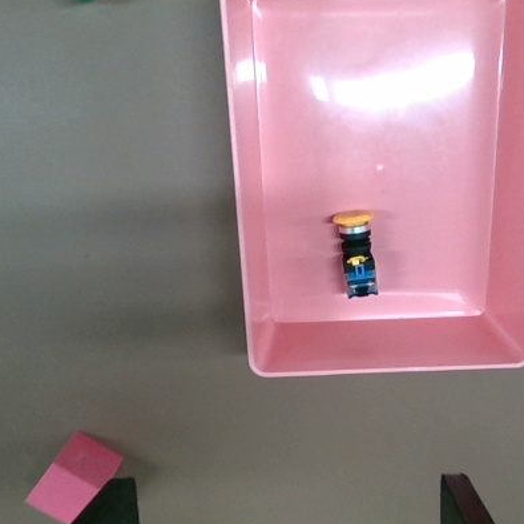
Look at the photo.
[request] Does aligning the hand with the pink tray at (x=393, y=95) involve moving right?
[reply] Yes
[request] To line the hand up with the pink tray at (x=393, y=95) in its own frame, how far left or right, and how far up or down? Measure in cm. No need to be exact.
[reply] Right: 8 centimetres and up: 20 centimetres
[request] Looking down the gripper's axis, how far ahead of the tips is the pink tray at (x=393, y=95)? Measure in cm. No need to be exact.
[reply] 32 centimetres
